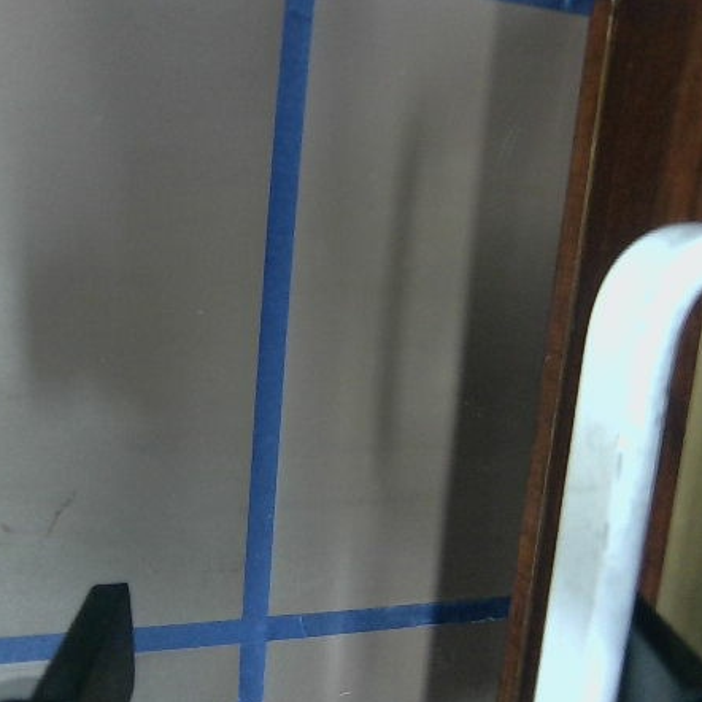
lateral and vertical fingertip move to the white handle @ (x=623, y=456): Right: 5 centimetres; up: 4 centimetres
